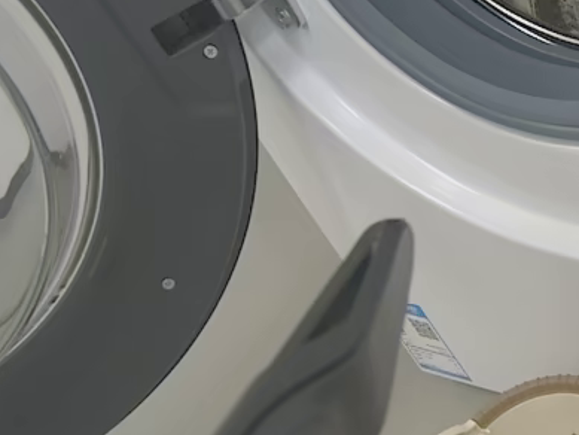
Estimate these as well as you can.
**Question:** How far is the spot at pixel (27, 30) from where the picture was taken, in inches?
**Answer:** 16.5in.

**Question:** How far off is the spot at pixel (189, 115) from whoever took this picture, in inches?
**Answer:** 18.1in.

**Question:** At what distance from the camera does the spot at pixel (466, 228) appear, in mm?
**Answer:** 466mm.

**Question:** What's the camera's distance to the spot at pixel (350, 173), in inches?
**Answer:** 20.5in.

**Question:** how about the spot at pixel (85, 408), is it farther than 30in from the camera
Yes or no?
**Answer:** No.

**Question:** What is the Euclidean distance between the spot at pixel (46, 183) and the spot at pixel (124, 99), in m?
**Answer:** 0.060m.

